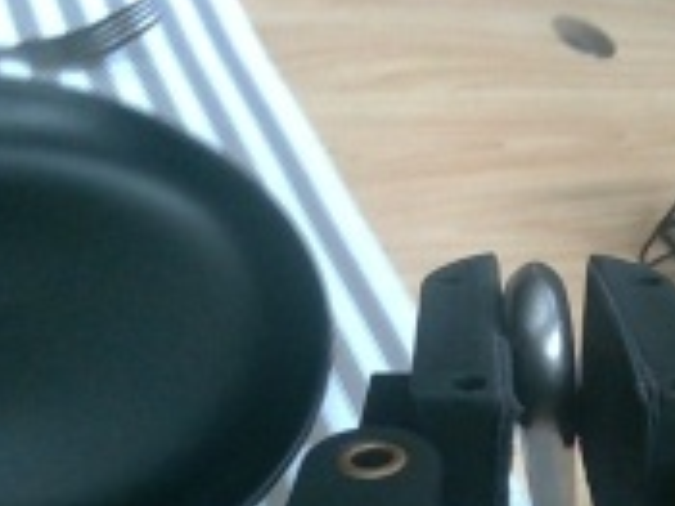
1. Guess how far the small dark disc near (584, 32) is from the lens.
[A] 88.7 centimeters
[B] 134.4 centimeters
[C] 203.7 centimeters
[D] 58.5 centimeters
[D]
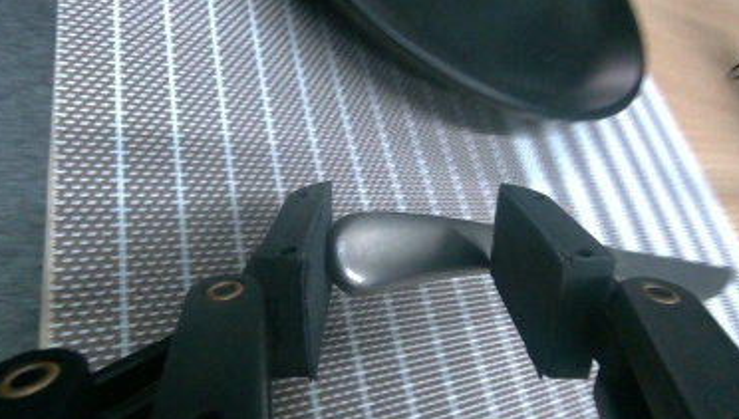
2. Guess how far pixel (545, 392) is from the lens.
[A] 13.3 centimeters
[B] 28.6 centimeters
[A]
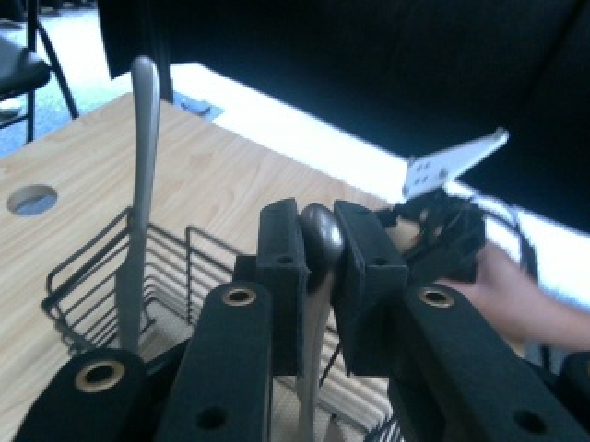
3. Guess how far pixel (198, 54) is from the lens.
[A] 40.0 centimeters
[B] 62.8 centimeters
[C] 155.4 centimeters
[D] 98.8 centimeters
[C]
